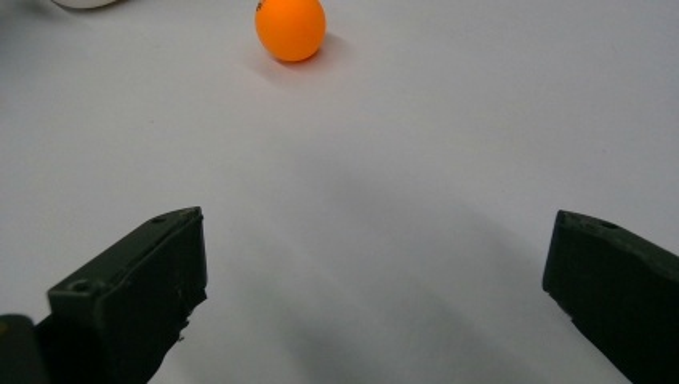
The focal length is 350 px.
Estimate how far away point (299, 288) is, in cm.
13.0
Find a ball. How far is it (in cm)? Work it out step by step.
Pixel: (291, 29)
Opposite edges: (257, 32), (325, 32)
Apparent span = 325 − 257 = 68 px
Real span ≈ 3.8 cm
Distance = focal length × real span ÷ apparent span = 350 × 3.8 ÷ 68 = 19.6 cm
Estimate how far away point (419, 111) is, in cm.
18.0
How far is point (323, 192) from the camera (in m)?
0.155
